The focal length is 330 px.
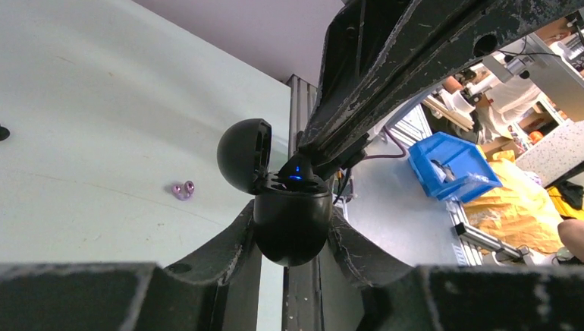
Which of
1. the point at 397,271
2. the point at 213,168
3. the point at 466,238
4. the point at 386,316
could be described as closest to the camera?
the point at 386,316

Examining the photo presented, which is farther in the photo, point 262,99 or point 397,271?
point 262,99

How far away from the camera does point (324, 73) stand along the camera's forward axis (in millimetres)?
159

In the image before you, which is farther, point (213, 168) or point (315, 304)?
point (213, 168)

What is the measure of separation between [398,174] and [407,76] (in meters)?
0.747

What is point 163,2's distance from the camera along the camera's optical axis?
2.320 feet

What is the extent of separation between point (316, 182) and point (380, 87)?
47 millimetres

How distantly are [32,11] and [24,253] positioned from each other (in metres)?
0.394

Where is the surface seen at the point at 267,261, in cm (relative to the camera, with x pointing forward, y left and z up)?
(47.0, 3.5, -13.8)

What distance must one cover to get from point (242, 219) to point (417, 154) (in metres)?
0.845

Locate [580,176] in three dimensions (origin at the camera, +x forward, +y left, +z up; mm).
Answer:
(3425, -3102, -118)

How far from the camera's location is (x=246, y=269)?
0.276ft

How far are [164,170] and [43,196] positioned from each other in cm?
14.4

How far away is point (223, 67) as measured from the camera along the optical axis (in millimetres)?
692

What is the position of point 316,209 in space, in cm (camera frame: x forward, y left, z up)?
(9.6, -0.7, -1.3)

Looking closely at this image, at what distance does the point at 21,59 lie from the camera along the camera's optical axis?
0.444 metres

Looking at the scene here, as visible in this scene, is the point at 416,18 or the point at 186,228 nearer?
the point at 416,18

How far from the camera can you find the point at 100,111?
1.522ft

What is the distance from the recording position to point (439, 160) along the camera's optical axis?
0.971m

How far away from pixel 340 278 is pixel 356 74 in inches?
3.84

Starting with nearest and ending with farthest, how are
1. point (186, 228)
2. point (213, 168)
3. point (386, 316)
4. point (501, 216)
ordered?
point (386, 316), point (186, 228), point (213, 168), point (501, 216)

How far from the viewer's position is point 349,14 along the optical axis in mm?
162

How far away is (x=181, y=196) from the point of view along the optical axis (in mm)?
454
